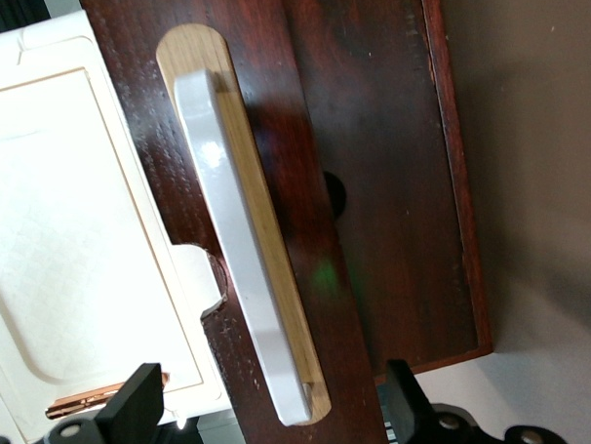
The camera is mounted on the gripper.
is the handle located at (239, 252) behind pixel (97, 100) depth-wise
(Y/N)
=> N.
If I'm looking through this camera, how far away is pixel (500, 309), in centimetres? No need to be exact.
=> 28 cm, roughly.
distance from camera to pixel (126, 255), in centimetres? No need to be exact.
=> Around 30 cm.
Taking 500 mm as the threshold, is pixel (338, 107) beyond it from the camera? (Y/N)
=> N.
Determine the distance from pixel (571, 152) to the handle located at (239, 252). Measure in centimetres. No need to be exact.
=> Looks like 15 cm.
